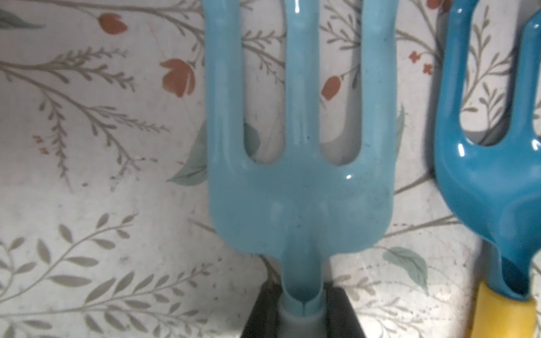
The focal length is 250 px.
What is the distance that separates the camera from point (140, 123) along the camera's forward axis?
0.089m

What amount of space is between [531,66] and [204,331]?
0.157m

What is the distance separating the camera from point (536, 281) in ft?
0.332

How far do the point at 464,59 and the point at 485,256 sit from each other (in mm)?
78

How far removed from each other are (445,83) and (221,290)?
0.111 meters

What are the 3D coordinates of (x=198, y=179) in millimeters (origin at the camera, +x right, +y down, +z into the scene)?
(-25, 3, 92)

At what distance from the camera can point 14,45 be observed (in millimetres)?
85

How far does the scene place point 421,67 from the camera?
86mm

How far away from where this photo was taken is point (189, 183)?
92 mm

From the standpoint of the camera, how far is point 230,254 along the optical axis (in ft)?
0.318

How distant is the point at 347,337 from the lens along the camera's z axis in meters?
0.069

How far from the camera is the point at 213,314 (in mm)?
101

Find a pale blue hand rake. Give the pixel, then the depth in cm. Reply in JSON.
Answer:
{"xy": [302, 189], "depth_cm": 8.7}

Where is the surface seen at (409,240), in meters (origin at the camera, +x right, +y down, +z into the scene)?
(0.057, 0.028, 0.097)

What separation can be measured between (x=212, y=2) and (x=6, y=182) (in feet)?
0.287
